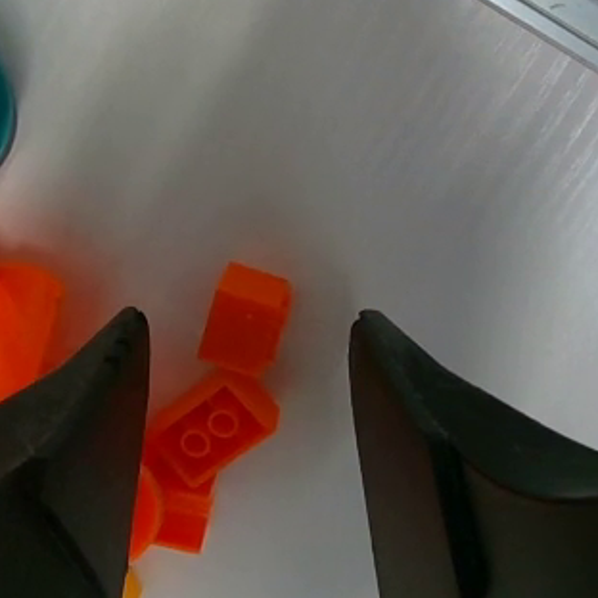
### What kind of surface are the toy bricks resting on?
A smooth grey surface

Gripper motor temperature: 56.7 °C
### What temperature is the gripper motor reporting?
The gripper motor is reporting 56.7 °C.

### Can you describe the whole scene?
Two dark gripper fingers reach in from the bottom of the view over a shiny grey surface. Several orange-red toy bricks are clustered between and behind the fingers, with another orange object at the left edge. Part of a teal object shows at the upper left, and a pale metallic-looking edge is visible in the top right corner.

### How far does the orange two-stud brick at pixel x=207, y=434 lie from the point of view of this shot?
about 158 millimetres

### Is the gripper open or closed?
The gripper is open, with a wide gap between its two fingers.

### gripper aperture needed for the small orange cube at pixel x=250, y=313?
about 15 millimetres

